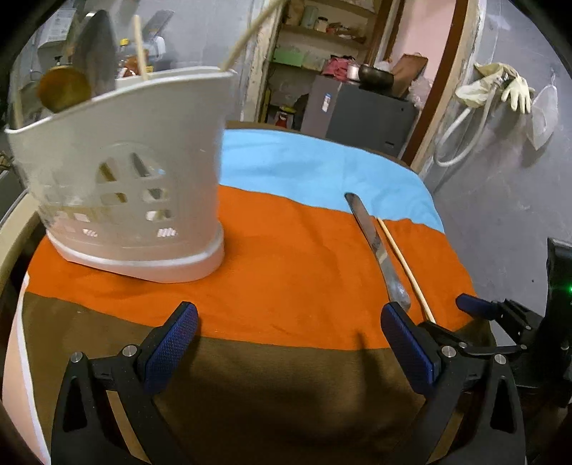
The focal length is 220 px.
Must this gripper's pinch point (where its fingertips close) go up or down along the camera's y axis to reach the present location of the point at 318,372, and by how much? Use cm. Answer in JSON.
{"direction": "down", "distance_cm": 4.2}

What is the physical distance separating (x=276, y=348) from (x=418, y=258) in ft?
0.615

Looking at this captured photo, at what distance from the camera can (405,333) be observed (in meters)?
0.080

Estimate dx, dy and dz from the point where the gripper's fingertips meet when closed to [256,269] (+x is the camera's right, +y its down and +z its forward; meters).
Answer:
(-0.023, -0.014, 0.032)

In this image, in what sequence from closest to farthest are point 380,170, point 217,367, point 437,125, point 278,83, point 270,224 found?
point 217,367 → point 270,224 → point 380,170 → point 437,125 → point 278,83

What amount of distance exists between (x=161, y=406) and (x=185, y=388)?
0.74 inches

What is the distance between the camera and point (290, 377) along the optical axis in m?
0.107

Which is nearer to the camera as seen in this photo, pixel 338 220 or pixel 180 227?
pixel 180 227

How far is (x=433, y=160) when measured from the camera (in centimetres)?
71.8

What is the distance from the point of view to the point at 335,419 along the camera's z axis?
0.299 feet

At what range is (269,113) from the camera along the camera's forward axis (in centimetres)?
157.7

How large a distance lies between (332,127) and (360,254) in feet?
3.254

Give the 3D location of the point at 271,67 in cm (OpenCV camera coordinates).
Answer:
(-12.8, -142.4, 138.4)

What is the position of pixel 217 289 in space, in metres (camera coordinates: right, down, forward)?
(-0.048, 0.033, 0.144)

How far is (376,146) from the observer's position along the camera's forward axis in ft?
3.510

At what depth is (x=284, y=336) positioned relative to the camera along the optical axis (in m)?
0.128

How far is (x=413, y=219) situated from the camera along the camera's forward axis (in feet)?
0.886

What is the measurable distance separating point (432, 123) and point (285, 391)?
3.227ft

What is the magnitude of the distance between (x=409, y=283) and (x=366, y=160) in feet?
0.716

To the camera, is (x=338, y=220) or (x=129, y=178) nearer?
(x=129, y=178)

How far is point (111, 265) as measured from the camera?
0.384ft

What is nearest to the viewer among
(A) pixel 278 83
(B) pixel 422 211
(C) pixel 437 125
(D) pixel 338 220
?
(D) pixel 338 220

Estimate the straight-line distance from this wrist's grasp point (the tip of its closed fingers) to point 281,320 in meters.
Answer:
0.018

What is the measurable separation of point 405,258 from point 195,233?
0.201 metres

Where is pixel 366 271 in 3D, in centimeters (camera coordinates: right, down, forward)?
(7.0, 2.6, 18.4)

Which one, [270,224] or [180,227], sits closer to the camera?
[180,227]

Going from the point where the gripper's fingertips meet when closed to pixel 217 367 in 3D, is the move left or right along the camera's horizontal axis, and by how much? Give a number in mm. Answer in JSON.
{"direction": "left", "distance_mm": 39}
